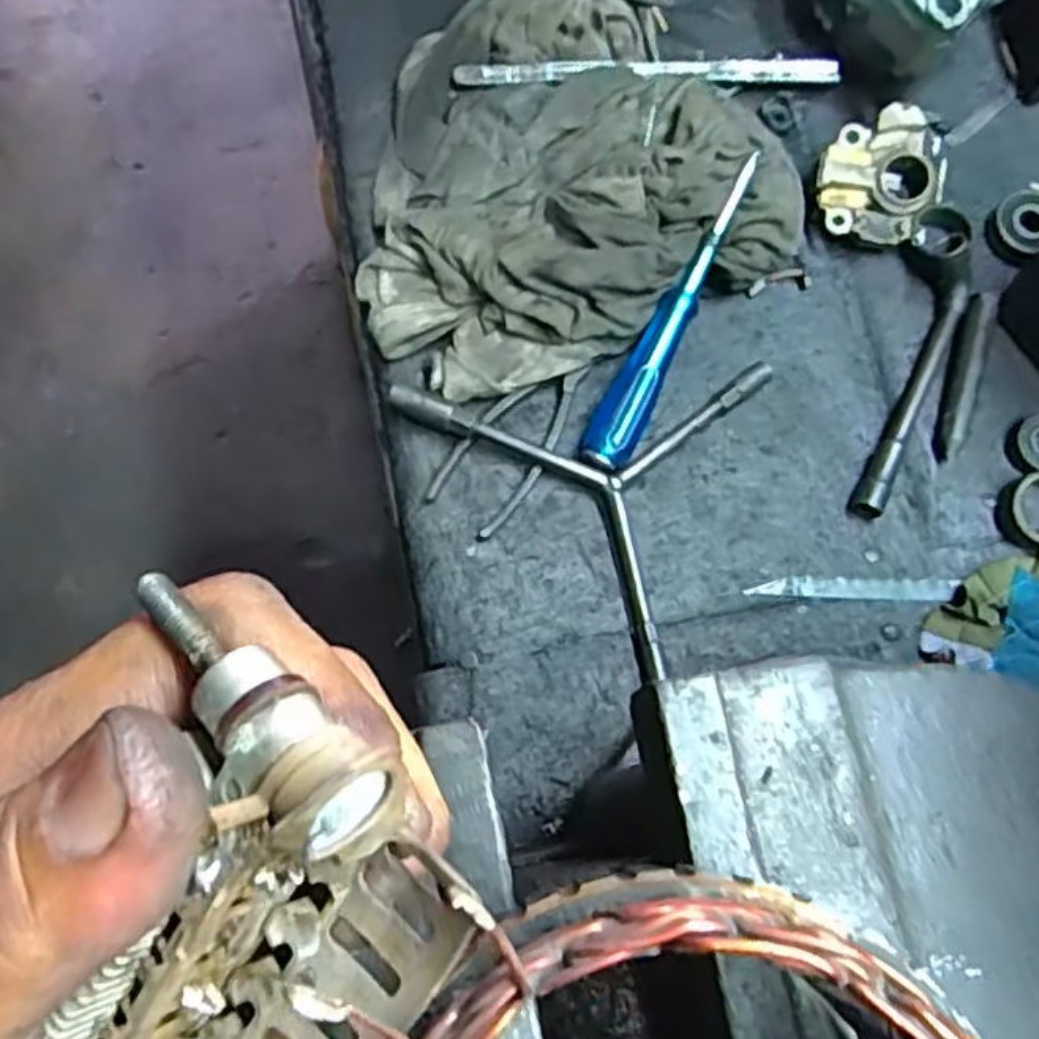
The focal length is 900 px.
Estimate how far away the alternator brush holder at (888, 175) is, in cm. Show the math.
Edges: (891, 103), (891, 248)
Real size ≈ 8.5 cm
Size in pixels = 248 - 103 = 145 px
Distance from the camera = focal length · real size / size in pixels = 900 · 8.5 / 145 = 52.8 cm
